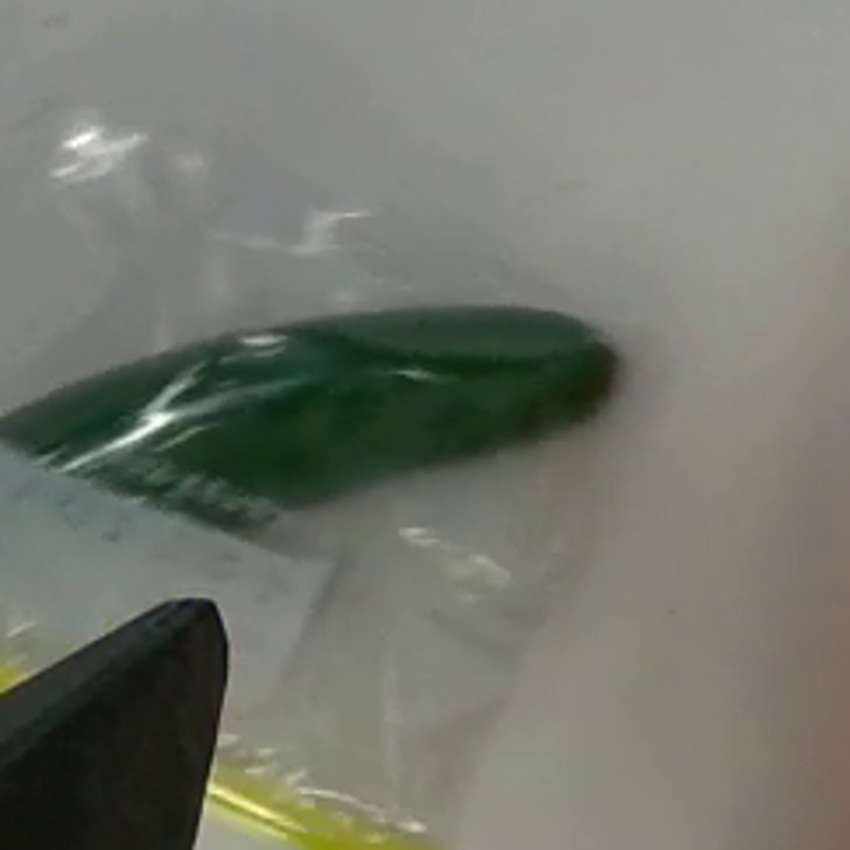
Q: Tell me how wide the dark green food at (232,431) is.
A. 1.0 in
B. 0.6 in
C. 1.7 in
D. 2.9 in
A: C. 1.7 in
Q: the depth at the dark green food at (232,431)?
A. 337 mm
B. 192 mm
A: A. 337 mm
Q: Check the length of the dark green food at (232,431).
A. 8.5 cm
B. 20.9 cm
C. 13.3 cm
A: C. 13.3 cm
